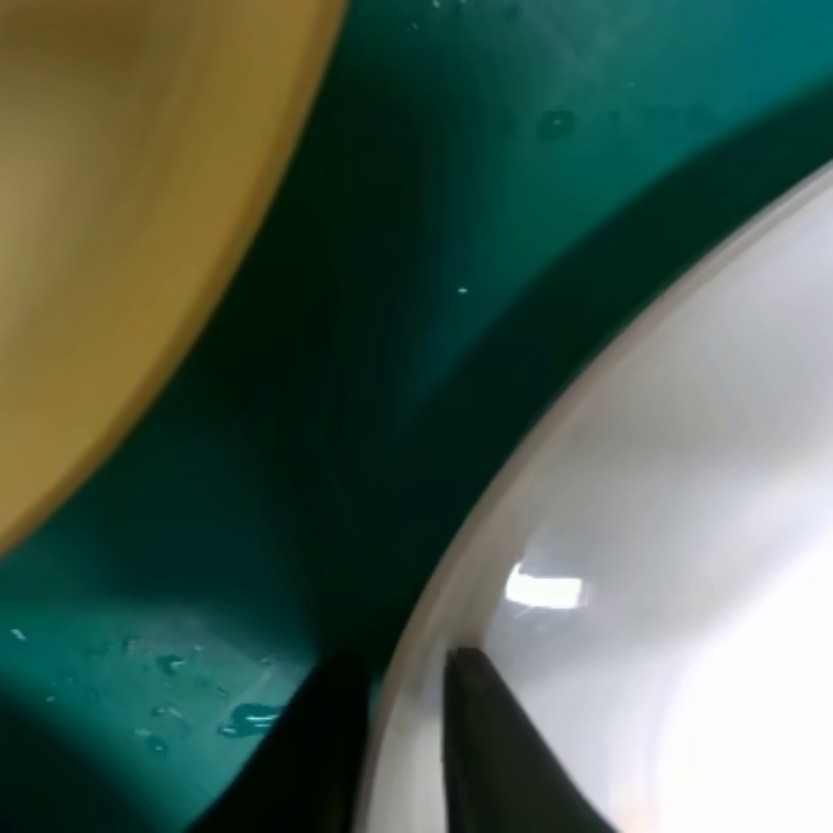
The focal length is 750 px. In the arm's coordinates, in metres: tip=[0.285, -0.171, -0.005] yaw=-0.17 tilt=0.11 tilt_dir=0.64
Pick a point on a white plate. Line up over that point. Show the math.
White plate: pixel (790, 575)
Spot straight below the gripper: (399, 684)
Offset right in the image ~ 0.052 m
Offset up in the image ~ 0.011 m
Image right, in the arm's axes = (cos(yaw), sin(yaw)) = (cos(-0.17), sin(-0.17)) = (0.986, -0.169)
Image up, in the arm's axes = (-sin(yaw), cos(yaw)) = (0.169, 0.986)
Move = offset right * image right + offset up * image up = 0.052 * (0.986, -0.169) + 0.011 * (0.169, 0.986) = (0.053, 0.002) m
Target = tip + move = (0.285, -0.171) + (0.053, 0.002) = (0.338, -0.169) m
Distance to move = sqrt(0.053**2 + 0.002**2) = 0.053 m
Lined up already (within 0.02 m)? 0.053 >= 0.02, so no
